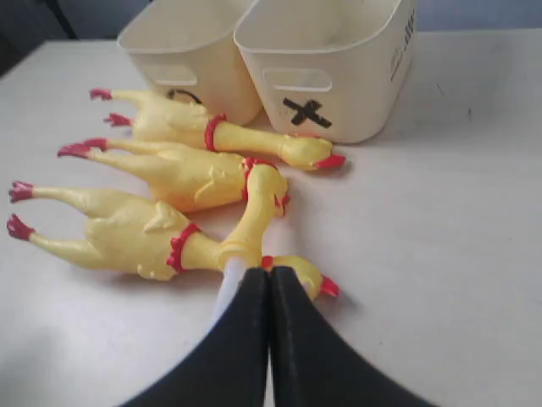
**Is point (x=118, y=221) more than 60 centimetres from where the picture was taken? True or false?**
false

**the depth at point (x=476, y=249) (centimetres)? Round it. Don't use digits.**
thirty-eight centimetres

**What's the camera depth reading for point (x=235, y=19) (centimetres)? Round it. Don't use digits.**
seventy-one centimetres

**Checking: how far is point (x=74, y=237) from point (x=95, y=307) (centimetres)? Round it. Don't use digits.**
twelve centimetres

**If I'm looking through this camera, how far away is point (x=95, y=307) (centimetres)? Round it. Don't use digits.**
forty-five centimetres

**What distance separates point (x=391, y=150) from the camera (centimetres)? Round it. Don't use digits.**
forty-nine centimetres

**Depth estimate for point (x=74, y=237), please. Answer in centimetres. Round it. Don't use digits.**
fifty-three centimetres

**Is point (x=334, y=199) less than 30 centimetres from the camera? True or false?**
false

